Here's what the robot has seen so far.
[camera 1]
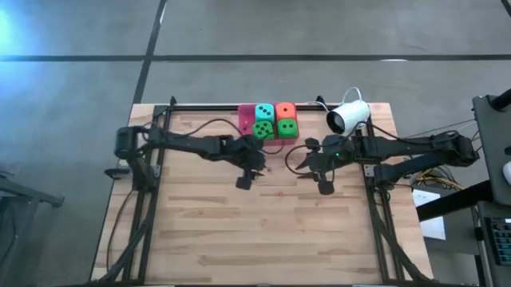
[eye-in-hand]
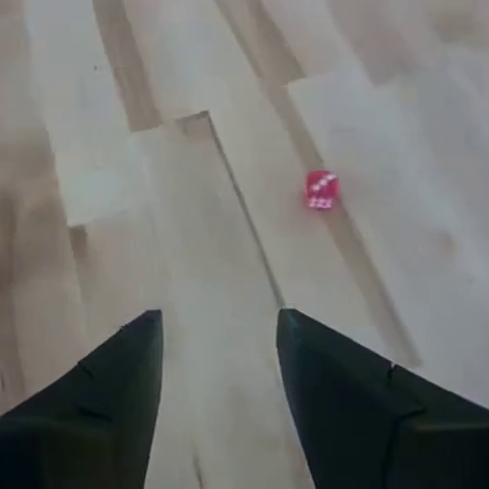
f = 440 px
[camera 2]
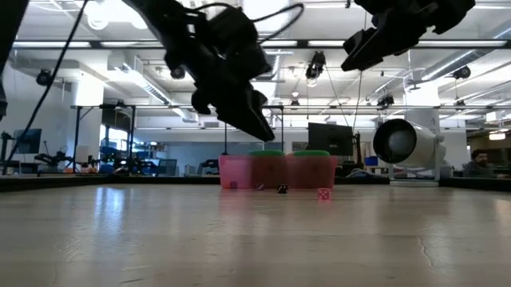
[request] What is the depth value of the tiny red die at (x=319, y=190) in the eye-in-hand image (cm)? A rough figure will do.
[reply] Approximately 20cm.
